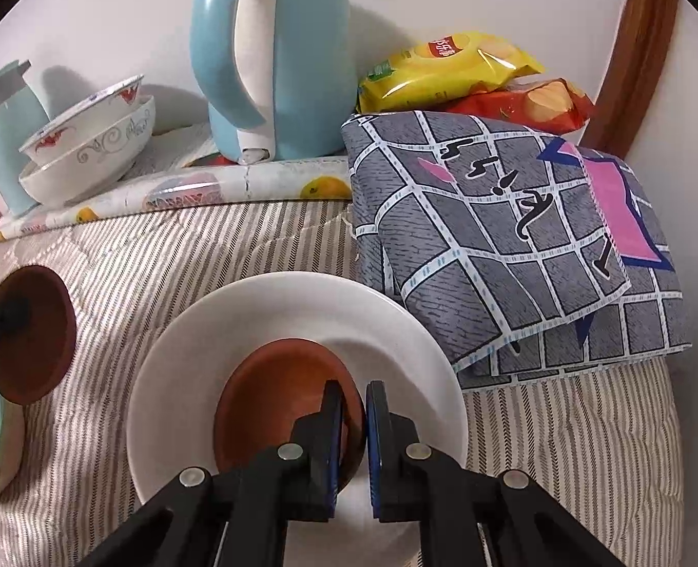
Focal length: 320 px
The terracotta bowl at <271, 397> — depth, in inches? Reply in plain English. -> The depth of the terracotta bowl at <271, 397> is 4.6 in.
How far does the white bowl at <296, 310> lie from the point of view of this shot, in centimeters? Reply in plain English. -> In this image, the depth of the white bowl at <296, 310> is roughly 13.2 cm.
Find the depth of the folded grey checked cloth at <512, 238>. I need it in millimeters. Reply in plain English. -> The depth of the folded grey checked cloth at <512, 238> is 169 mm.
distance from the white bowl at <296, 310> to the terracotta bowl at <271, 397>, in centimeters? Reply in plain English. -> The segment joining the white bowl at <296, 310> and the terracotta bowl at <271, 397> has a length of 3.8 cm.
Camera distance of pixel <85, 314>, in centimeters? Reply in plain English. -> From the viewpoint of this photo, pixel <85, 314> is 18.3 cm away.
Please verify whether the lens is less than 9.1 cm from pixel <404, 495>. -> yes
